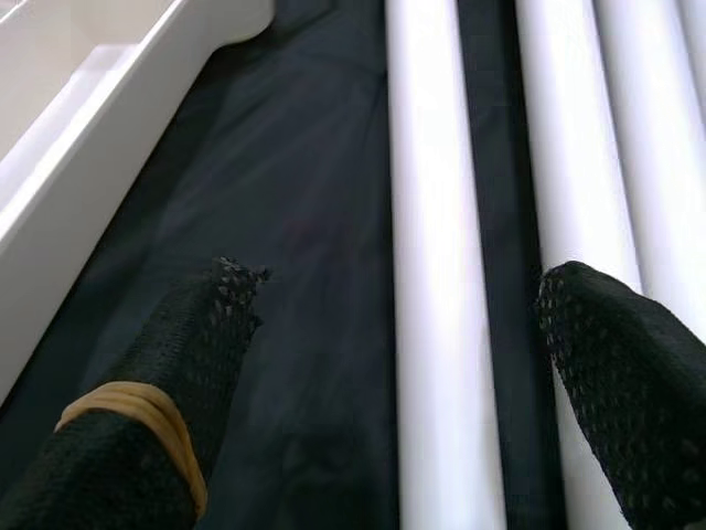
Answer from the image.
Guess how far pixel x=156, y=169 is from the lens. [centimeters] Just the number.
20.4
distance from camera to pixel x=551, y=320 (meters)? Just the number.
0.093
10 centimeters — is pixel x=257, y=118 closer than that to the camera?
No.
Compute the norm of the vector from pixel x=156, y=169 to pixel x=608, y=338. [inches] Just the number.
7.6
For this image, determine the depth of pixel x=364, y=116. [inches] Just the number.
9.0
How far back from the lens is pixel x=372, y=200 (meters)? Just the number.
0.200
